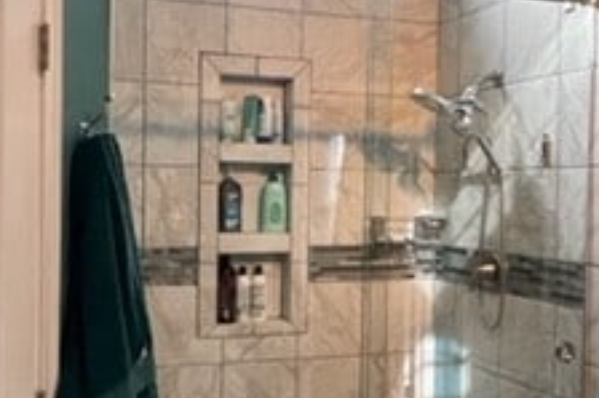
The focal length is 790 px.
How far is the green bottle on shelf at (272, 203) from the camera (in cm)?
313.1
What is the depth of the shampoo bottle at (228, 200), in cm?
306.1
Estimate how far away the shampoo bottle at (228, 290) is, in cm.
310.5
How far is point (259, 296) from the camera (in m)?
3.146
